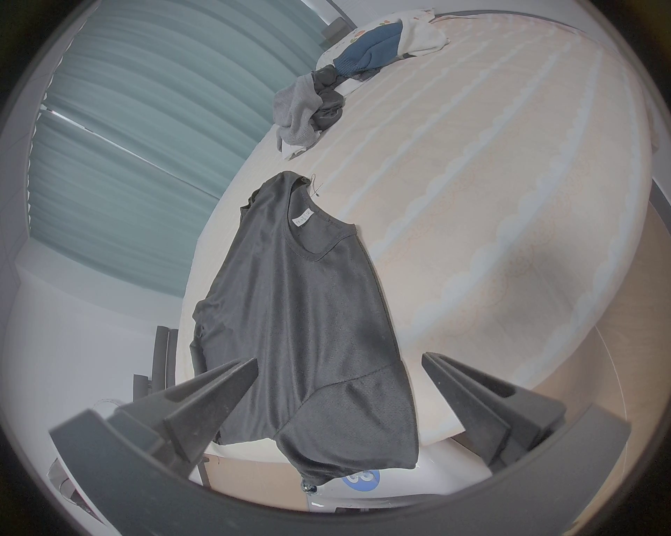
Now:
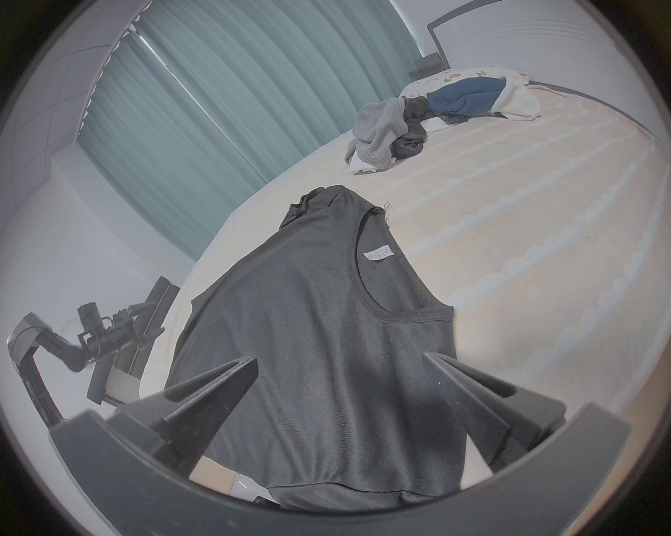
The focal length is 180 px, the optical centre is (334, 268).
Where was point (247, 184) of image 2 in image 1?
[202, 207]
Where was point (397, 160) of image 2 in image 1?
[322, 132]
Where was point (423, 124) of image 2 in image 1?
[337, 89]
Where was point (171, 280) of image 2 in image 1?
[169, 325]
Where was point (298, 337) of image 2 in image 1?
[276, 318]
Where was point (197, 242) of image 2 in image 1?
[178, 279]
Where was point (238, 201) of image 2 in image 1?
[200, 225]
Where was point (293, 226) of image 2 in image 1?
[244, 226]
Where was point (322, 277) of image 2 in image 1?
[280, 260]
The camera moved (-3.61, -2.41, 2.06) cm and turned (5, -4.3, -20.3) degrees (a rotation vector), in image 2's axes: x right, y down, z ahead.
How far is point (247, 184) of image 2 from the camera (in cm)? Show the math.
Same point in image 1: (202, 207)
Lens distortion: too large to triangulate
Depth by eye ≈ 150.5 cm
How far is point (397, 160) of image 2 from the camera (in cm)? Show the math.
Same point in image 1: (322, 132)
Lens distortion: too large to triangulate
Depth by eye ≈ 34.8 cm
